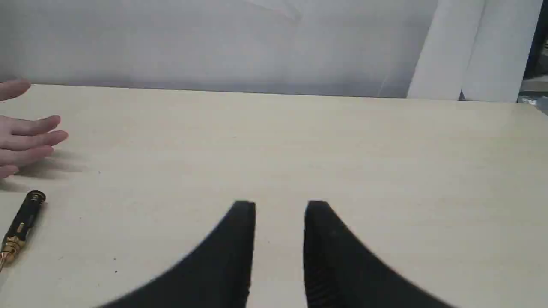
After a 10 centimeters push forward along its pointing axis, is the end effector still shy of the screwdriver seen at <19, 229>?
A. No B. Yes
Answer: B
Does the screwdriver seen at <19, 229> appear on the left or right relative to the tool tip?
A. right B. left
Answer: B
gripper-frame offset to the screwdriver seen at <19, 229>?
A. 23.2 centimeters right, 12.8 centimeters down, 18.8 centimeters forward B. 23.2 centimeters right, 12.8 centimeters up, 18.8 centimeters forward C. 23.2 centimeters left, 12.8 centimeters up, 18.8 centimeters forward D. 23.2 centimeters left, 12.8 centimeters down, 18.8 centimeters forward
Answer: D
